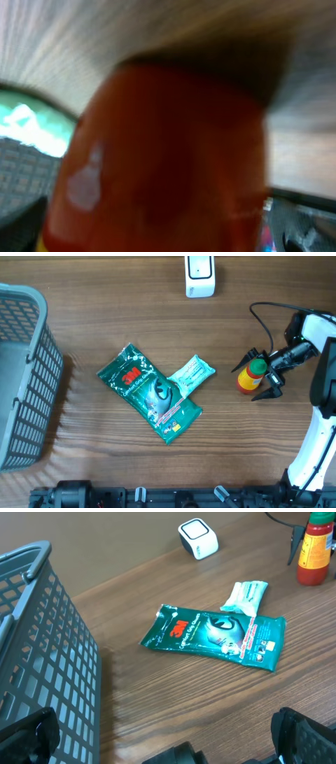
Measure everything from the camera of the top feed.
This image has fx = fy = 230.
The distance from the camera to the bottle @ 162,161 is 55 millimeters.
The distance from the camera to pixel 312,148 is 99 millimeters.
The distance from the camera to pixel 30,126 is 154 millimeters.
The distance from the camera to pixel 105,88 is 64 millimeters.
